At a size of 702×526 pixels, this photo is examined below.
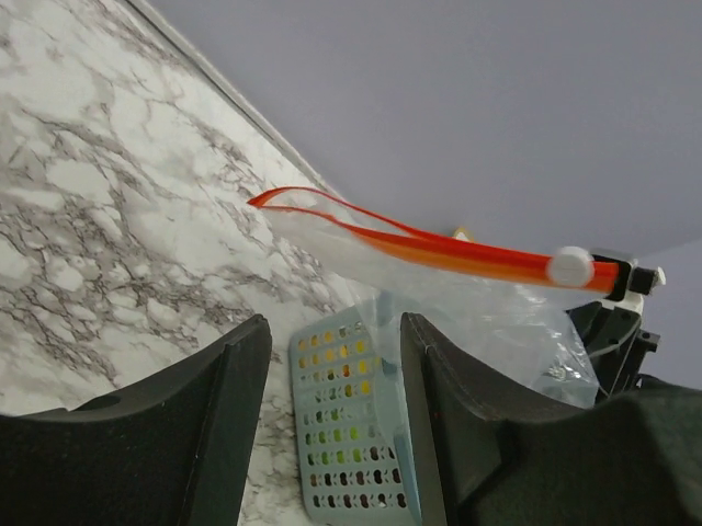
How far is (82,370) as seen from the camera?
34.9cm

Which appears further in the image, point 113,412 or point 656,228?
point 656,228

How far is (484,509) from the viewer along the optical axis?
0.066 metres

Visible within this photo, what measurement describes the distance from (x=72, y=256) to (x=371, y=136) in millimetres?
477

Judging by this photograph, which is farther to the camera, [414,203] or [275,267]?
[414,203]

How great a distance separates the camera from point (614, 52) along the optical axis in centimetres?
56.9

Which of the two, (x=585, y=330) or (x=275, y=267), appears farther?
(x=275, y=267)

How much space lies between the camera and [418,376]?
11.4 centimetres

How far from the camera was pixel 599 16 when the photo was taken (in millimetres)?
535

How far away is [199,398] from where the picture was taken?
80 mm

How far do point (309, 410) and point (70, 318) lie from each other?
267mm

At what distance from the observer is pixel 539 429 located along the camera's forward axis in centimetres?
4.2

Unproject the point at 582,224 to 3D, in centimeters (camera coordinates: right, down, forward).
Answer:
(45.3, -8.9, 84.9)

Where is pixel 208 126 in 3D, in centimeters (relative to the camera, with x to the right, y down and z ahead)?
(-19.2, -18.7, 56.4)

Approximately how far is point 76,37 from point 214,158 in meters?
0.183

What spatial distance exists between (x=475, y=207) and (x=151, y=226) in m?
0.591

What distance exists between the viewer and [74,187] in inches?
15.34
